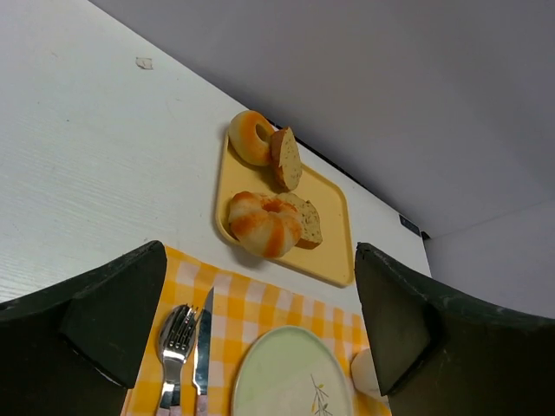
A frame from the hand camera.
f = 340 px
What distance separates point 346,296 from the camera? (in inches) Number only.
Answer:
23.8
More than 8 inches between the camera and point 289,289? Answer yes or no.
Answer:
yes
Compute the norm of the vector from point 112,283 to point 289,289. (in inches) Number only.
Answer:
17.1
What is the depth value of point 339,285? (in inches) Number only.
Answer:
23.7
